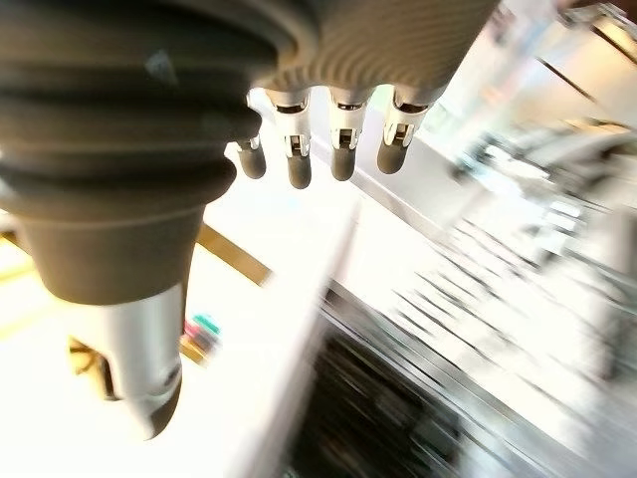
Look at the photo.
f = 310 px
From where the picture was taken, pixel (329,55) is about 6.9 centimetres away.
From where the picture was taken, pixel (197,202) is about 6.5 centimetres away.
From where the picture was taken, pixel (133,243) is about 6.2 centimetres away.
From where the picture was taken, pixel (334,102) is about 12.5 centimetres away.
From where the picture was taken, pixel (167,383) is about 10.5 centimetres away.
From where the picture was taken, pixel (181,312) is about 9.2 centimetres away.
